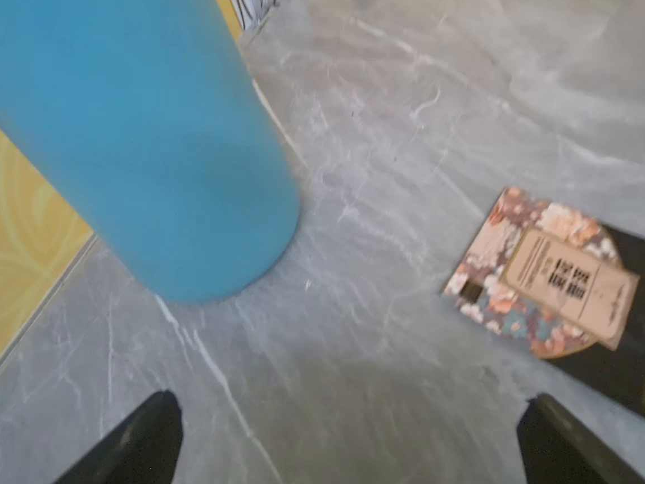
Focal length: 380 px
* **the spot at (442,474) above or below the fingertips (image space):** below
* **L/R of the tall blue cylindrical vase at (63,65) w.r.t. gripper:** left
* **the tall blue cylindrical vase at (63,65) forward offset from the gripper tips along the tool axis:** 0.049m
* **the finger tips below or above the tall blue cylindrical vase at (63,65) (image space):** below
